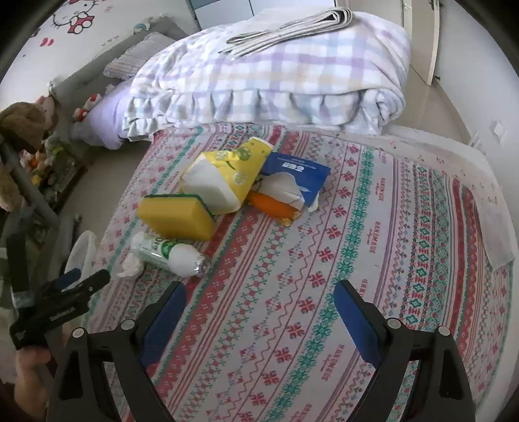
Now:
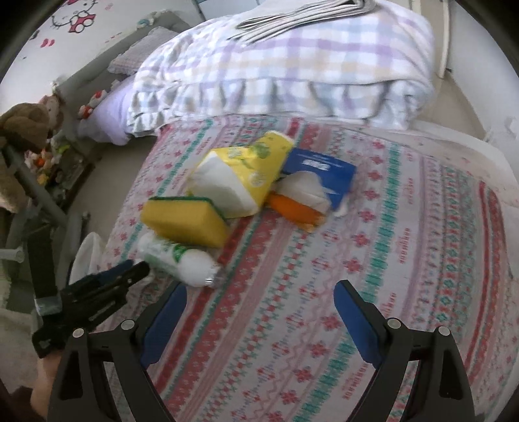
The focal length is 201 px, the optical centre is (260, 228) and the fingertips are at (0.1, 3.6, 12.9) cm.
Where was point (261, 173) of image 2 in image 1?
[243, 173]
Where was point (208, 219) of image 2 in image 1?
[197, 214]
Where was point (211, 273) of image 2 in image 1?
[197, 264]
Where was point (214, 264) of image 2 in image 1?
[200, 256]
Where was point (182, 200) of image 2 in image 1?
[175, 197]
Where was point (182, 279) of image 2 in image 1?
[172, 271]
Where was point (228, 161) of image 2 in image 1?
[215, 163]
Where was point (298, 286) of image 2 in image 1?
[277, 273]
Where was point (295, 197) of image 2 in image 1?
[274, 195]
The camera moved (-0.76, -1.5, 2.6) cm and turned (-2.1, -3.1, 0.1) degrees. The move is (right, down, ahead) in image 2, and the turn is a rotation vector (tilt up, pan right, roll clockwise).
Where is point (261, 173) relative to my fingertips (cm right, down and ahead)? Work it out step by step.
Match in image 1: (243, 173)
Lens distortion: small
With the camera's turn undone = (243, 173) rotated by (2.1, 3.1, -0.1) degrees = (254, 165)
Disparity in y = 165 - 173 = -8 px, too small to triangulate
Estimated depth ≈ 16.8 cm
Right of the camera = (x - centre x) * depth / focal length = (261 - 260) * 16.8 / 201 = 0.1 cm
Down from the camera = (y - centre y) * depth / focal length = (173 - 228) * 16.8 / 201 = -4.6 cm
From the fingertips = (right, down, depth) - fingertips = (0.1, -4.6, 16.8) - (0.1, 3.6, 12.9) = (0.0, -8.2, 3.9) cm
Would the fingertips close on that exact spot? no
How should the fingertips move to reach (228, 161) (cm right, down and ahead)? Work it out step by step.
Match in image 1: (215, 163)
Lens distortion: small
With the camera's turn undone = (215, 163) rotated by (2.1, 3.1, -0.1) degrees = (226, 156)
Disparity in y = 156 - 161 = -5 px, too small to triangulate
Estimated depth ≈ 16.3 cm
Right of the camera ≈ -2.8 cm
Down from the camera ≈ -5.7 cm
From the fingertips = (right, down, depth) - fingertips = (-2.8, -5.7, 16.3) - (0.1, 3.6, 12.9) = (-2.9, -9.3, 3.4) cm
Would the fingertips close on that exact spot? no
